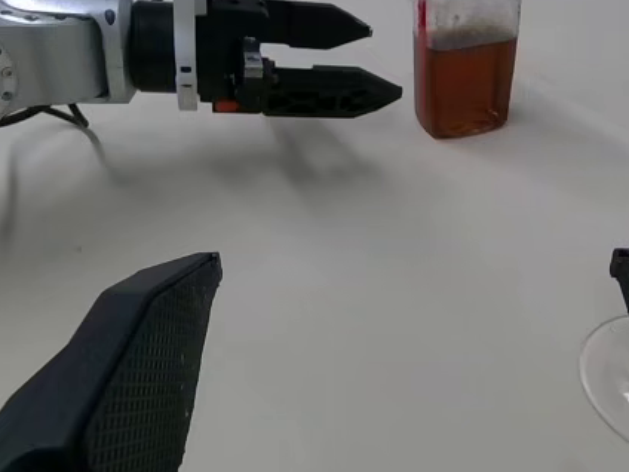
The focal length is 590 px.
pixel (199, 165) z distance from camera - 36.2cm.
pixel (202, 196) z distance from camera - 33.6cm.
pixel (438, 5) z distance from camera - 31.0cm.
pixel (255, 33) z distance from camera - 31.1cm.
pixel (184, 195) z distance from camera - 33.9cm.
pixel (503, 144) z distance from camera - 34.7cm.
